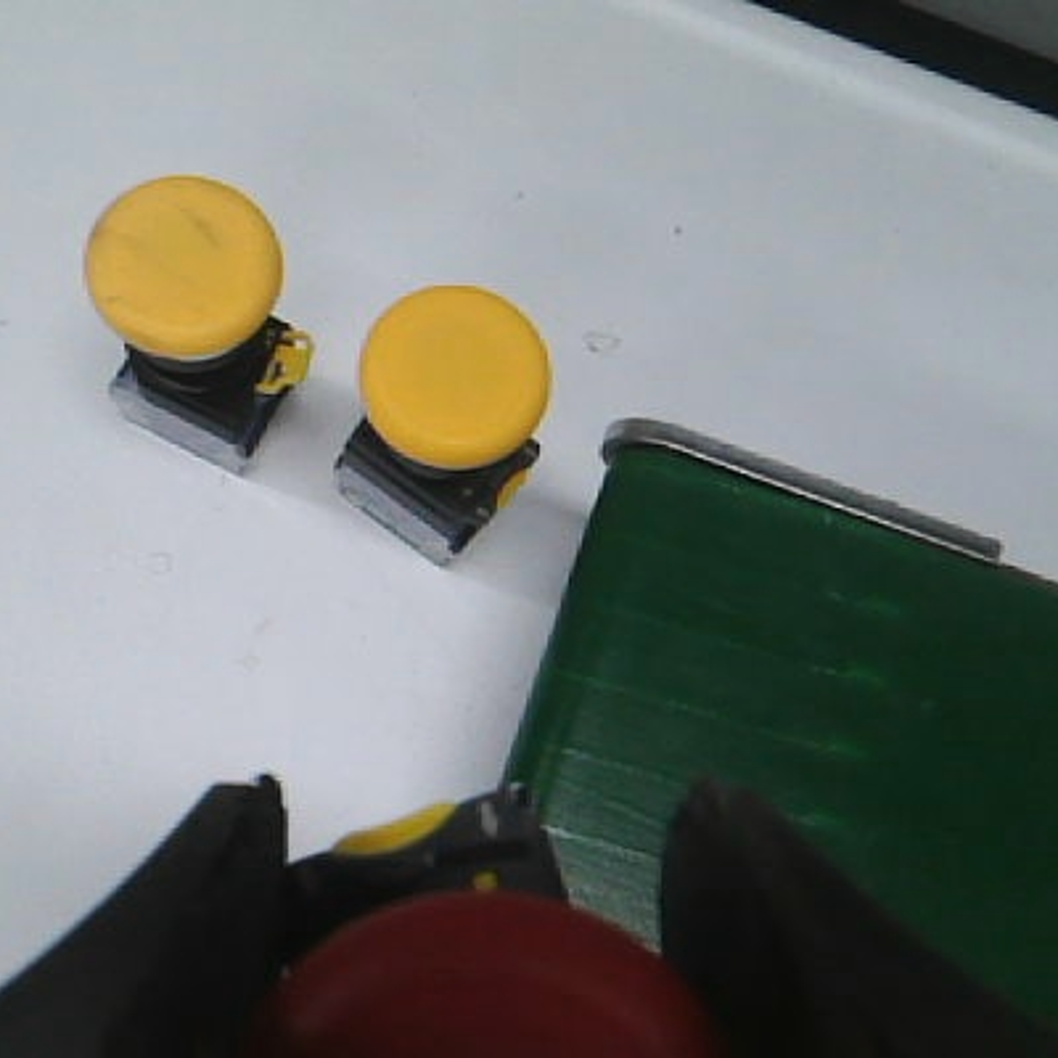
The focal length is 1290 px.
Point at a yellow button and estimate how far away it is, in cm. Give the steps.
Pixel: (456, 368)
Endpoints: (361, 378), (548, 378)
Span in pixels = 548 - 361 = 187 px
Physical span ≈ 3.7 cm
Distance = focal length * physical span / span in pixels = 1290 * 3.7 / 187 = 25.5 cm
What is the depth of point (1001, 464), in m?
0.35
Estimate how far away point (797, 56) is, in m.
0.37
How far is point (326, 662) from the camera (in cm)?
31.2
